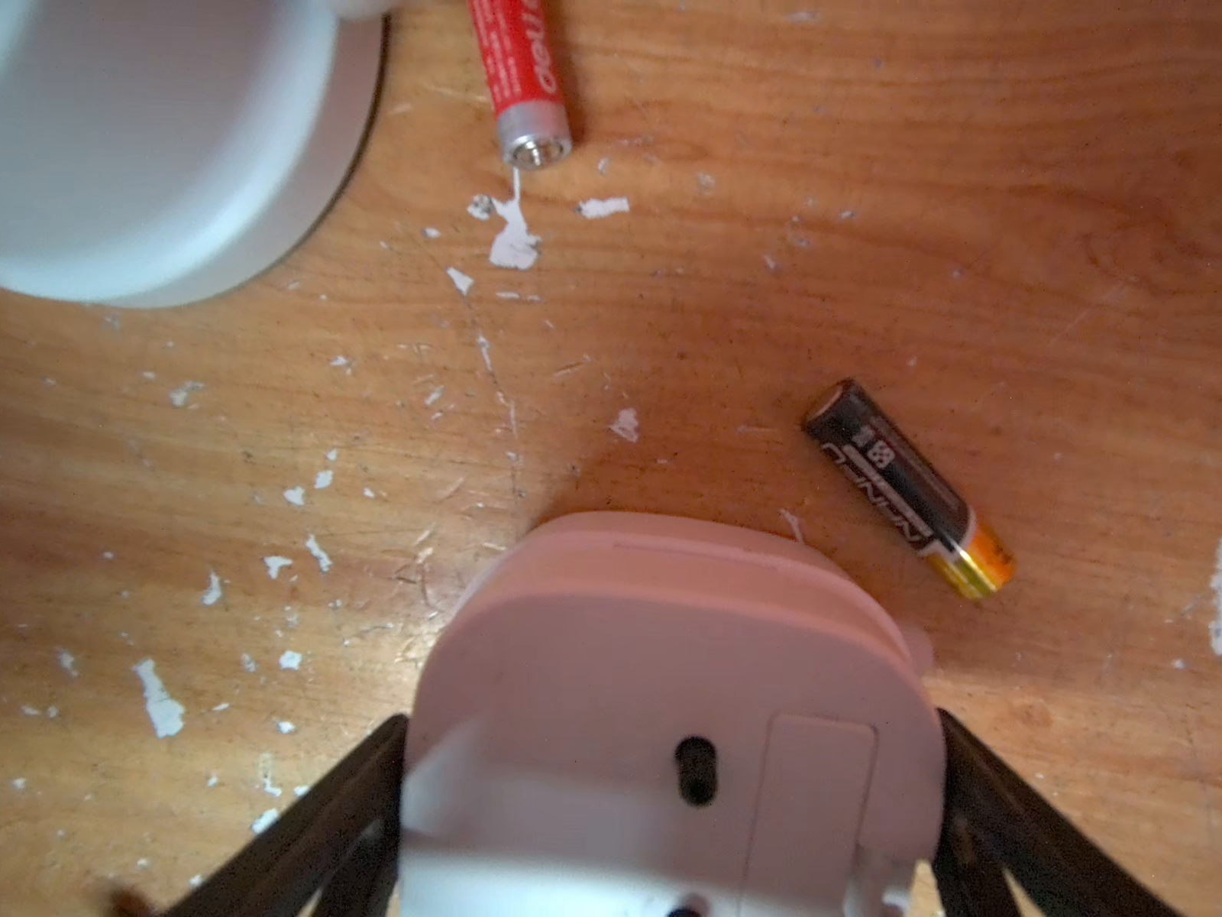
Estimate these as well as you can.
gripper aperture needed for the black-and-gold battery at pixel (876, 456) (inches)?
0.5 inches
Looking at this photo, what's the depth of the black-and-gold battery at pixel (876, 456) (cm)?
9.9 centimeters
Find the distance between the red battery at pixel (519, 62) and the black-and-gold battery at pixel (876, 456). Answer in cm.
9.5 centimeters
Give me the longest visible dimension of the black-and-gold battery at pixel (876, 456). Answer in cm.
5.0 centimeters
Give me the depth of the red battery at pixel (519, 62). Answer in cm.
9.4 centimeters
